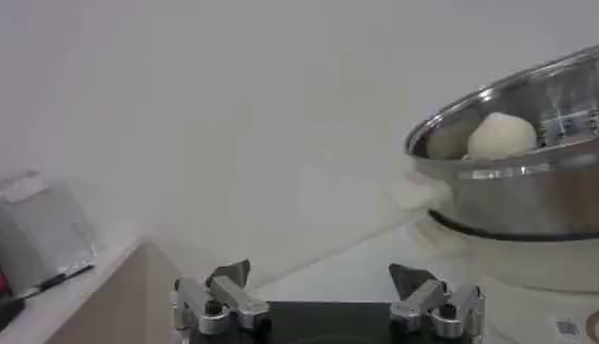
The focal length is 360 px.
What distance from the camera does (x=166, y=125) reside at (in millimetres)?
661

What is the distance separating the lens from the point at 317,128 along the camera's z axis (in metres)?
0.660

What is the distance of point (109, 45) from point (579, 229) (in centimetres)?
70.2

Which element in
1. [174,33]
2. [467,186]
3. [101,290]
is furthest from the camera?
[101,290]

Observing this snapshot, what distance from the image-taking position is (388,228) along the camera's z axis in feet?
2.320

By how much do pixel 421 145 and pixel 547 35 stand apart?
37.5 cm

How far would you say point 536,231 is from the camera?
0.268 meters

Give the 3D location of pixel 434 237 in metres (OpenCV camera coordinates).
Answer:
(0.138, 0.067, 0.360)

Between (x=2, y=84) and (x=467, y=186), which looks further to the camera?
(x=2, y=84)

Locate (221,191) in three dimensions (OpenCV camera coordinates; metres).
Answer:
(-0.151, 0.038, 0.693)

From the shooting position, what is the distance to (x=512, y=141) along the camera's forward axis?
0.408 m

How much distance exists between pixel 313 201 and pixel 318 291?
171mm

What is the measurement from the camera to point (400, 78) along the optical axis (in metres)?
0.633

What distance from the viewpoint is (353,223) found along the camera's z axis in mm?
710

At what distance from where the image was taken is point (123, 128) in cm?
66.3

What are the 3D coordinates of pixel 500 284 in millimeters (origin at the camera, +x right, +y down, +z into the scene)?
(189, 106, 329)

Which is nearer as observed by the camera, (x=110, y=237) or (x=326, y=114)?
(x=326, y=114)

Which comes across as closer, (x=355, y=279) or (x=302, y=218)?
(x=355, y=279)

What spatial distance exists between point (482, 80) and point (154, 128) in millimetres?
600

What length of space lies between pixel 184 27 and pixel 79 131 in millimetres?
277

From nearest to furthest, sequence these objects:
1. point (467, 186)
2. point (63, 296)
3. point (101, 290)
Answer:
1. point (467, 186)
2. point (63, 296)
3. point (101, 290)

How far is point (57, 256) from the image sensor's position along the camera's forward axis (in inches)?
26.64

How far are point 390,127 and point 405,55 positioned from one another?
12.8 centimetres
